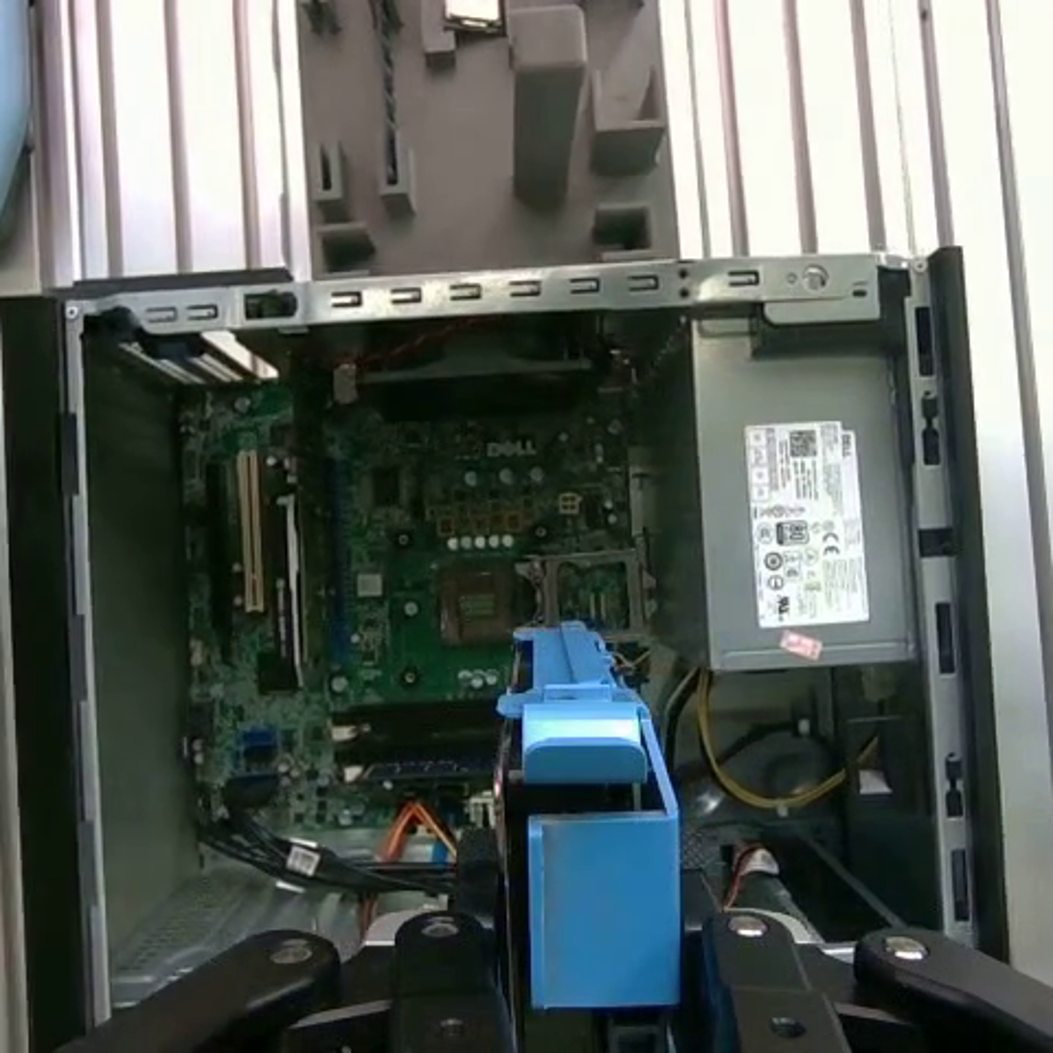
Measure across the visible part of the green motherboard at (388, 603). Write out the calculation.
Physical size ≈ 24.5 cm
Edges: (190, 609), (646, 596)
Apparent size = sqrt((646 - 190)^2 + (609 - 596)^2) = 456 px
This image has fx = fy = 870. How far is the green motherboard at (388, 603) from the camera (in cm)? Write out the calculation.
Depth = focal length * physical size / apparent size = 870 * 24.5 / 456 = 46.7 cm
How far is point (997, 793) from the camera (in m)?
0.316
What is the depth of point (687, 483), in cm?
35.6
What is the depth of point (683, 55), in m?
0.504
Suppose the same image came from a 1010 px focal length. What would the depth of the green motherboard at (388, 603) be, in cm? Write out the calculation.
Depth = focal length * physical size / apparent size = 1010 * 24.5 / 456 = 54.3 cm
